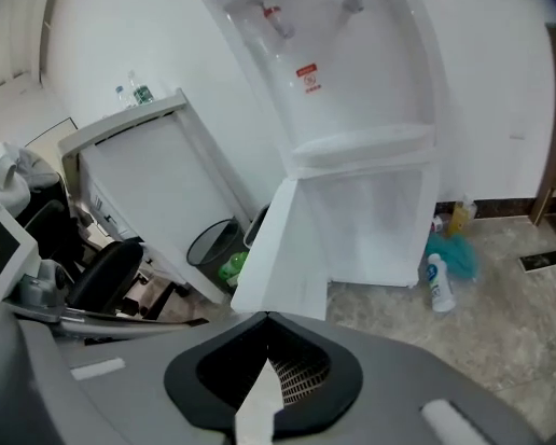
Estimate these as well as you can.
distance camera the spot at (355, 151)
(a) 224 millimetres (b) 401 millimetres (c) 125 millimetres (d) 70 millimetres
a
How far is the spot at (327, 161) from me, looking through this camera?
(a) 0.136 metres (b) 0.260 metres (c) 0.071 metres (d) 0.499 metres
b
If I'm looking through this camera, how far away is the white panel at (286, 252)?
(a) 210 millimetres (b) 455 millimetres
a
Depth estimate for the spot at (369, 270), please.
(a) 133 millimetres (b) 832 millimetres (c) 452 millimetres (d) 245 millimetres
c
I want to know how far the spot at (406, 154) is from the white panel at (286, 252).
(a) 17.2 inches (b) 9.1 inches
b
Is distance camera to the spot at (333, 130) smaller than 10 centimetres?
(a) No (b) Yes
a
